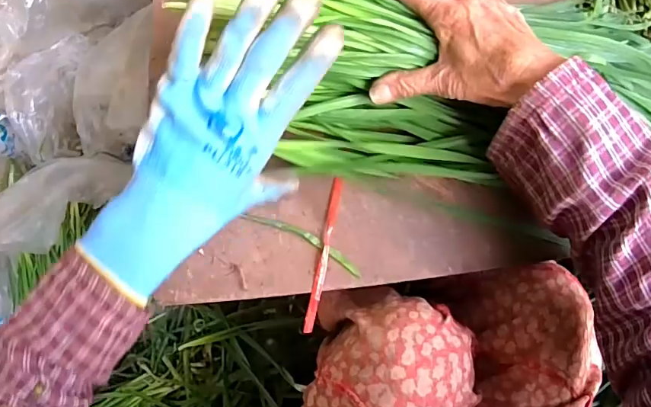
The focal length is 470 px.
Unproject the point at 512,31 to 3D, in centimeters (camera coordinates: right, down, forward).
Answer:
(12.5, -11.3, 27.7)

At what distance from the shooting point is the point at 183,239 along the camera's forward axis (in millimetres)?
272

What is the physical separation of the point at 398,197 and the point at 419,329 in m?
0.108

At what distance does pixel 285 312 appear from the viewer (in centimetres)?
62.4

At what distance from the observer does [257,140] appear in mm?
267

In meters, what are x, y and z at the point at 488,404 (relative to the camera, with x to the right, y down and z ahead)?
(0.146, 0.174, 0.367)

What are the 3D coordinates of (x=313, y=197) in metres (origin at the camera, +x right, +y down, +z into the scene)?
(-0.009, -0.005, 0.370)

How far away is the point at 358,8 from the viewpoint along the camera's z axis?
0.995 feet

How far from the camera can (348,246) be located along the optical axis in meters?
0.360

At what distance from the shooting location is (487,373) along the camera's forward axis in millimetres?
371

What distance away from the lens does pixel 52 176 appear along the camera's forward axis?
0.563 metres

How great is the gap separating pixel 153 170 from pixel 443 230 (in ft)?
0.728

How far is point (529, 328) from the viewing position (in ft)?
1.158

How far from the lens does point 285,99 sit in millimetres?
258

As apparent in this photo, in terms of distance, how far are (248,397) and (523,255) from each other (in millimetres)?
400
